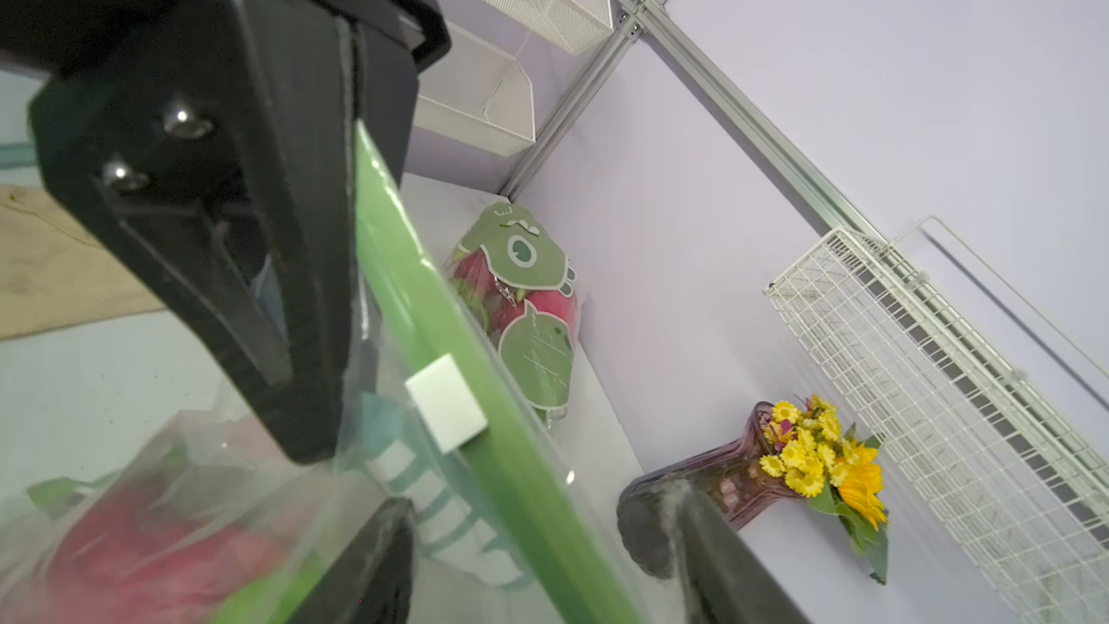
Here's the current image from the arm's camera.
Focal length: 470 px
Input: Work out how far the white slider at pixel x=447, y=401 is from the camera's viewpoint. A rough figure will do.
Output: 0.08 metres
